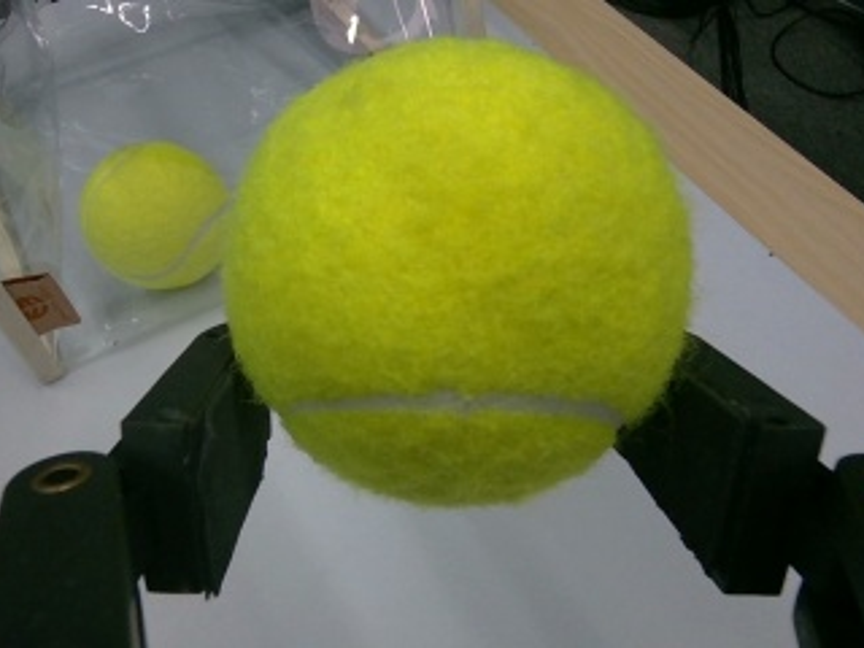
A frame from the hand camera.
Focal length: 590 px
Tell me the width of the yellow tennis ball at column 457, row 271 in the real world.
(a) 8.4 centimetres
(b) 5.4 centimetres
(b)

Give me the range from the camera to the bag at column 174, row 82.
(a) 36.5 centimetres
(b) 17.4 centimetres
(c) 8.3 centimetres
(d) 76.2 centimetres
(a)

Looking at this photo, what's the depth of the small brown tag at column 36, row 306?
(a) 43.8 centimetres
(b) 23.9 centimetres
(b)

Given the yellow tennis ball at column 457, row 271 and the wooden strip at column 768, row 190, return the one closer to the camera.
(a) the wooden strip
(b) the yellow tennis ball
(b)

How far does the bag at column 174, row 82 sit from the small brown tag at column 36, row 306?
(a) 37.4 centimetres
(b) 9.8 centimetres
(c) 19.2 centimetres
(d) 72.9 centimetres
(c)

